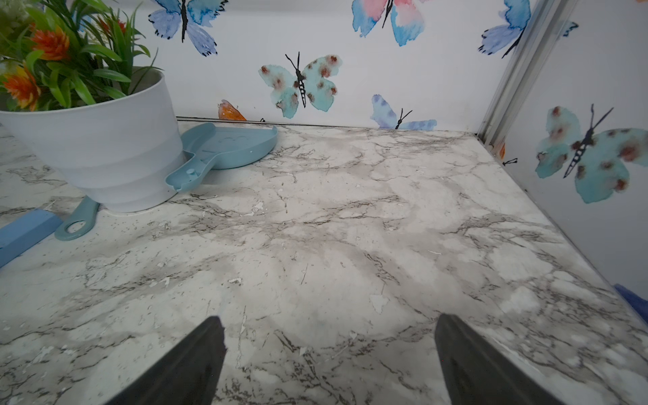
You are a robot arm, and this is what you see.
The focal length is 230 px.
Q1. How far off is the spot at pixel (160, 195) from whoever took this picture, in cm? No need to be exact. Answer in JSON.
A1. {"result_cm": 26}

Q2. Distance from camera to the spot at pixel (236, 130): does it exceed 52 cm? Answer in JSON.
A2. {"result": false}

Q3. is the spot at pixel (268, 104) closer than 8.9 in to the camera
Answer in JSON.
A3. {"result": false}

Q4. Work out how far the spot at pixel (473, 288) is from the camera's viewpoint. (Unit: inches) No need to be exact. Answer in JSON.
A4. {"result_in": 8}

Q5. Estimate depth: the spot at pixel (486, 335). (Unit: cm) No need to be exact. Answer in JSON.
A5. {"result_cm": 18}

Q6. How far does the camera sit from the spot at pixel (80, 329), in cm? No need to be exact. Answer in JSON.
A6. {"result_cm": 17}

